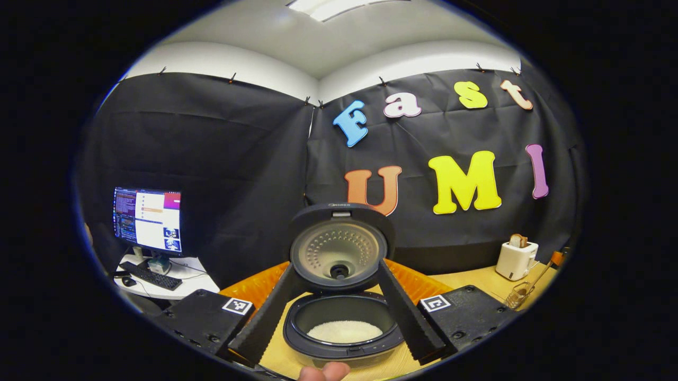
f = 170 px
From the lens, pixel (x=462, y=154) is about 57.5 centimeters away.
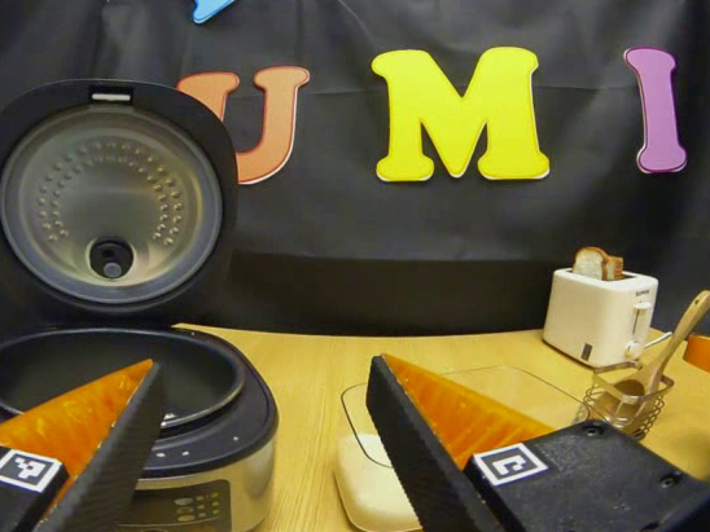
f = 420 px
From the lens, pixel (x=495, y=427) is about 10.5 centimeters away.
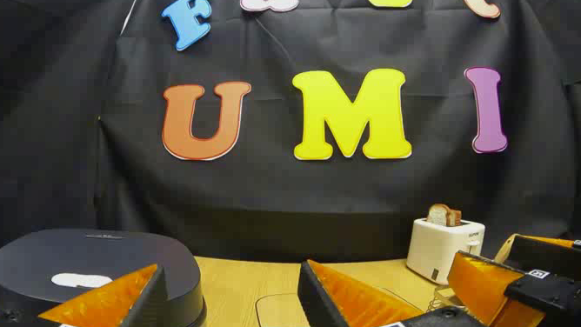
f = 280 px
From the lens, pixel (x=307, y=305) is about 13.3 centimeters away.
